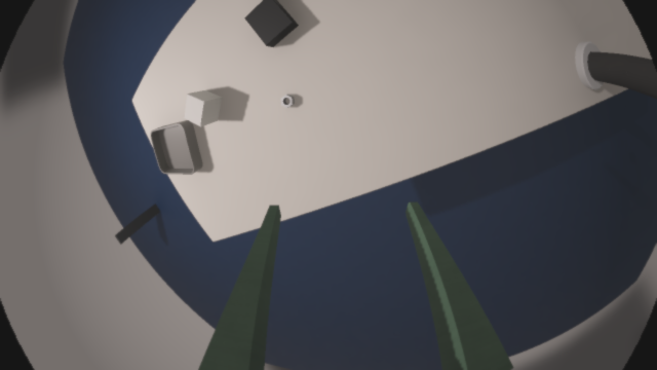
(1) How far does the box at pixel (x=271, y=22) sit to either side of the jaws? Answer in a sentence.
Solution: The left/right gap between the gripper fingers and the box at pixel (x=271, y=22) measures 3.5 inches left.
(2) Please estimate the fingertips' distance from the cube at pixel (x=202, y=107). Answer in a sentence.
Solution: The gap from the gripper tips to the cube at pixel (x=202, y=107) is around 13.4 inches.
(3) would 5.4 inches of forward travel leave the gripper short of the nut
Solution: yes
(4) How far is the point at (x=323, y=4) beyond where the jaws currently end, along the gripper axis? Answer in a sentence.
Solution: The forward distance from the fingertips along the approach axis to the point at (x=323, y=4) is 11.0 inches.
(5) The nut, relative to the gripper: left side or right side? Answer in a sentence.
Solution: To center on the nut, the arm must translate left.
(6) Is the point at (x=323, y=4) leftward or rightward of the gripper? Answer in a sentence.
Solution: Aligning the TCP with the point at (x=323, y=4) requires a shift to the left.
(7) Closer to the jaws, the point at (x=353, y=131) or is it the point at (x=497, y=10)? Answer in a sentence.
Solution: From the fingertips, the nearer of the point at (x=353, y=131) and the point at (x=497, y=10) is the point at (x=353, y=131).
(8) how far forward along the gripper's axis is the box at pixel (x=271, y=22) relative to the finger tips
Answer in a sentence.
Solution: The axial distance from the jaws to the box at pixel (x=271, y=22) is 10.6 inches.
